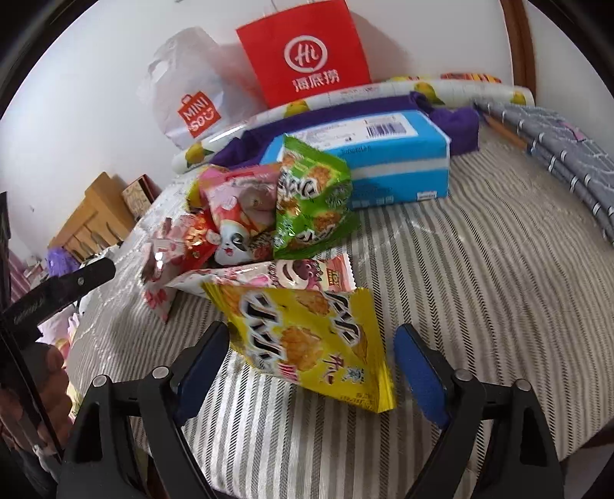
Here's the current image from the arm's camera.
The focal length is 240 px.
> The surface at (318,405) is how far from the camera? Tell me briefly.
The range from the camera to the surface at (318,405) is 10.5 cm.
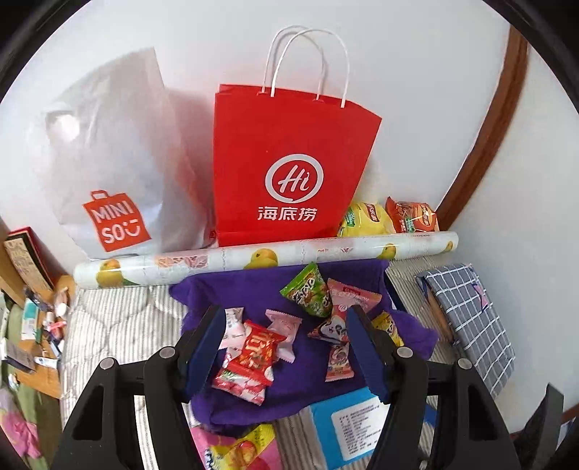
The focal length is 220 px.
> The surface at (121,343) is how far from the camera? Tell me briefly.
The range from the camera to the surface at (121,343) is 24.1 cm.
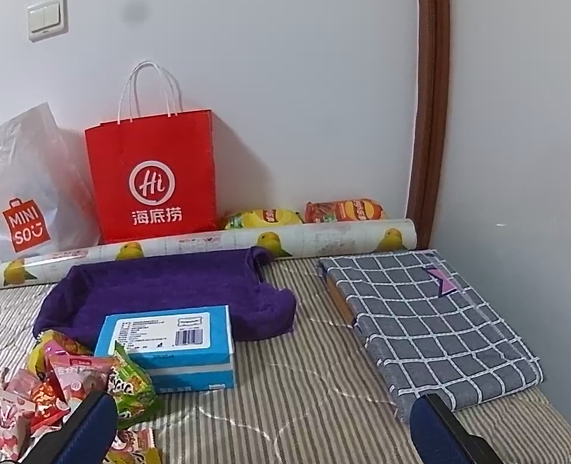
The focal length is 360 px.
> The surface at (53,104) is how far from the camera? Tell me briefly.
The range from the camera to the surface at (53,104) is 61.1 cm.
